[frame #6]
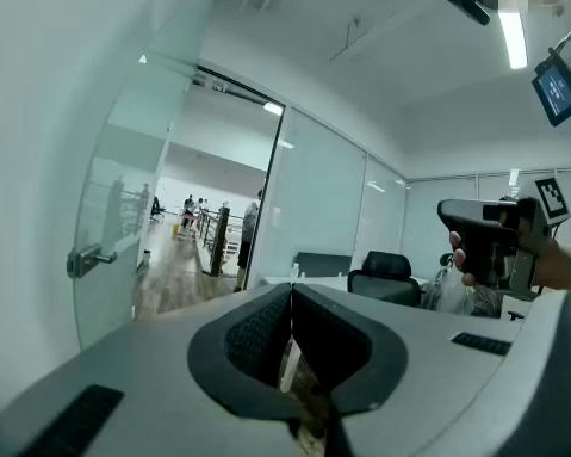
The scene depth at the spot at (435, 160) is 211 cm.
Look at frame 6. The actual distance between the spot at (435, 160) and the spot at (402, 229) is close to 120 cm.
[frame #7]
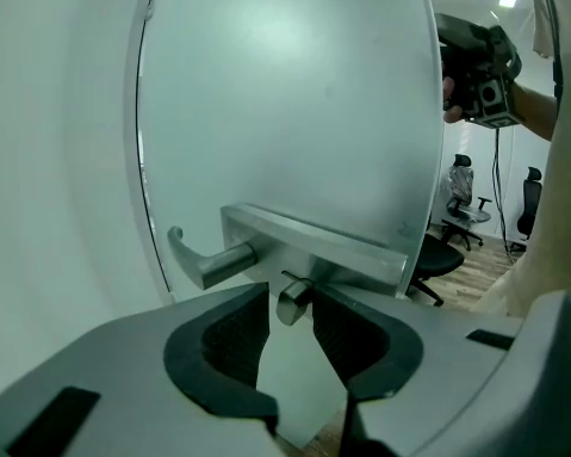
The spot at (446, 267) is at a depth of 95 cm.
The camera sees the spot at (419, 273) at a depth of 99 cm.
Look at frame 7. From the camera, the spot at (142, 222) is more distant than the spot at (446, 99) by 49 cm.
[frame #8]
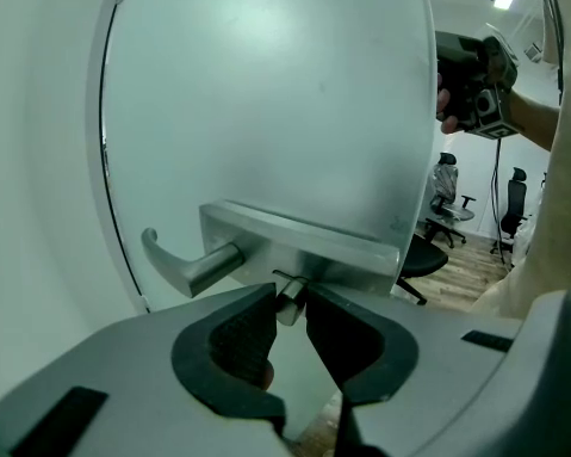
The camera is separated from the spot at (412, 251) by 111 cm.
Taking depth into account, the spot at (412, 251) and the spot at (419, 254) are 6 cm apart.
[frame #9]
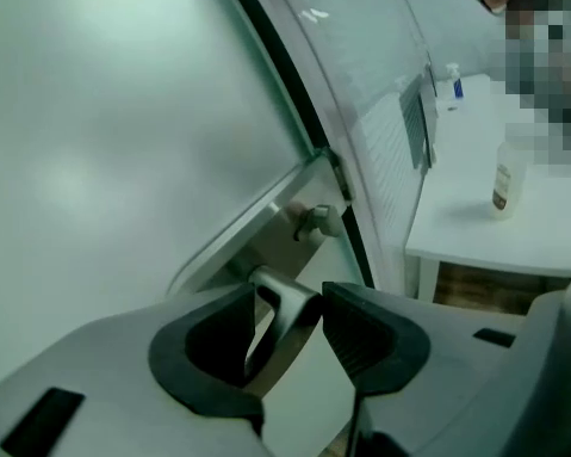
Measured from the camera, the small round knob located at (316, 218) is 15 cm away.
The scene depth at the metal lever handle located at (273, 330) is 11 cm.
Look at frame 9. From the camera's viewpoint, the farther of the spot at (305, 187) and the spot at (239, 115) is the spot at (305, 187).
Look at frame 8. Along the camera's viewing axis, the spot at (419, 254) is 107 cm out.
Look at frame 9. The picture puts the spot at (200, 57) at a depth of 8 cm.
